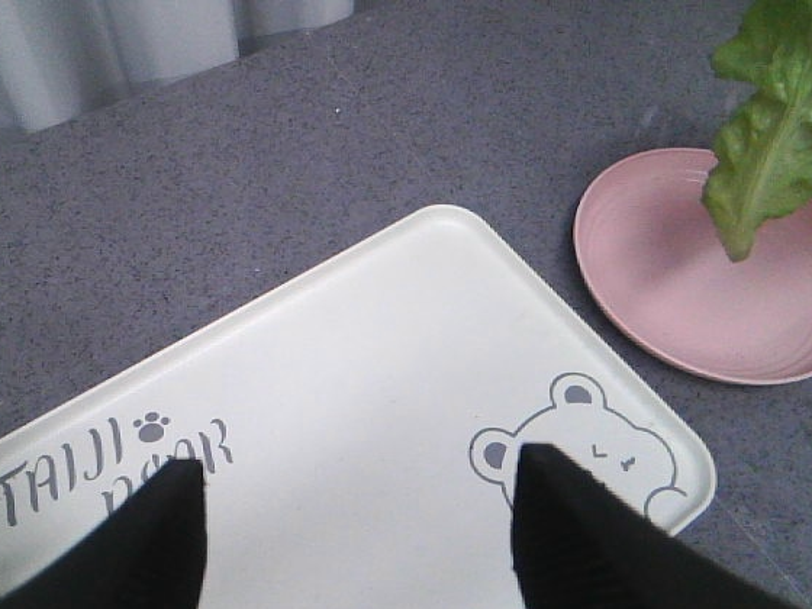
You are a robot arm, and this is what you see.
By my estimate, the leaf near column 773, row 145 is 38.7 cm from the camera.
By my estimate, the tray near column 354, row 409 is 44.0 cm from the camera.
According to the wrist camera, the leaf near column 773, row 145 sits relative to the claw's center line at 1.5 cm up.
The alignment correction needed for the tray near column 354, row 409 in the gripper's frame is 0.4 cm right and 14.3 cm down.
